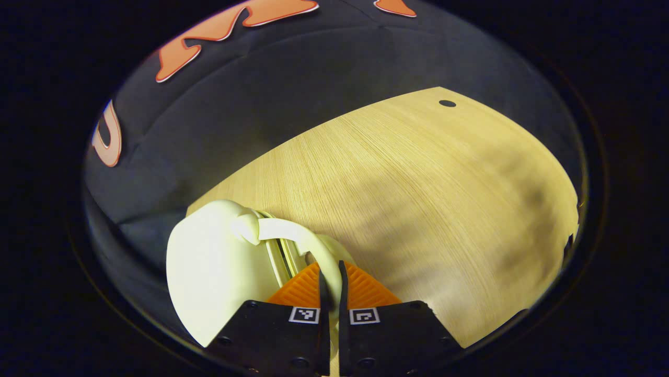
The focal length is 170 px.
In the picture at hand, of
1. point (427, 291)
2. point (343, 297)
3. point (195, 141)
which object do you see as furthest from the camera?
point (195, 141)

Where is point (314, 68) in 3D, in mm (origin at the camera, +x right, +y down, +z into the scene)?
(-42, -308, 269)

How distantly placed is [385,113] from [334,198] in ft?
0.956

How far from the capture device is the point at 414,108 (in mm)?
347

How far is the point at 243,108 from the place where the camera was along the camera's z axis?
0.948 feet

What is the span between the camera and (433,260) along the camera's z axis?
16.9 cm

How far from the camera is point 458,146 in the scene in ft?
0.797

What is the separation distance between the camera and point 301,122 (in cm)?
39.4

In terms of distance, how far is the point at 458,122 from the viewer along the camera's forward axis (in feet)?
0.894

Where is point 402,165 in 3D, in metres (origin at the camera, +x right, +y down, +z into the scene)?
(0.118, -0.052, 0.269)

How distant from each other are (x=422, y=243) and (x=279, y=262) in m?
0.174

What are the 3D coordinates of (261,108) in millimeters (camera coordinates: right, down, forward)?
(-165, -215, 310)

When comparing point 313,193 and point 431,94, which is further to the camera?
point 431,94

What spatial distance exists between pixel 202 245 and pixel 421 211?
0.909 feet

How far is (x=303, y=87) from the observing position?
12.07 inches

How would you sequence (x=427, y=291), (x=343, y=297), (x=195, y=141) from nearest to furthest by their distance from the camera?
(x=343, y=297) → (x=427, y=291) → (x=195, y=141)

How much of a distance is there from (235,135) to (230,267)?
0.356 m

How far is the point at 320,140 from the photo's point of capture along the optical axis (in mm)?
390

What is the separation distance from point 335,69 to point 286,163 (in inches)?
11.39

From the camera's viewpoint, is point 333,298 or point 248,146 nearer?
point 333,298

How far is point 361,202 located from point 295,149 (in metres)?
0.246

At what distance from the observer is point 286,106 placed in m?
0.334

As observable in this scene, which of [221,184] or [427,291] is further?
[221,184]
